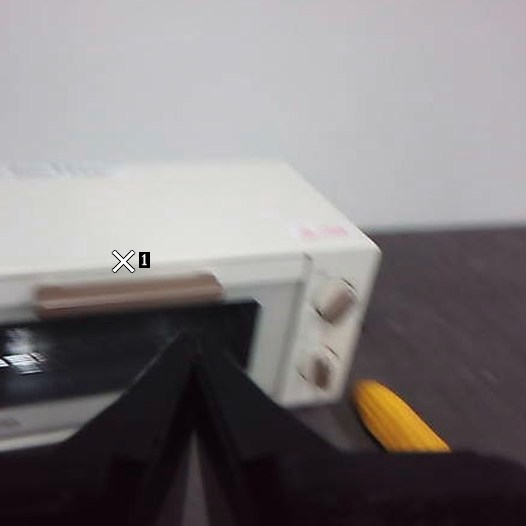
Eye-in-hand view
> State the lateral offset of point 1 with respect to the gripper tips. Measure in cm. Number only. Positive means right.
-5.1
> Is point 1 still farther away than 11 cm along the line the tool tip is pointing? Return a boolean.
true
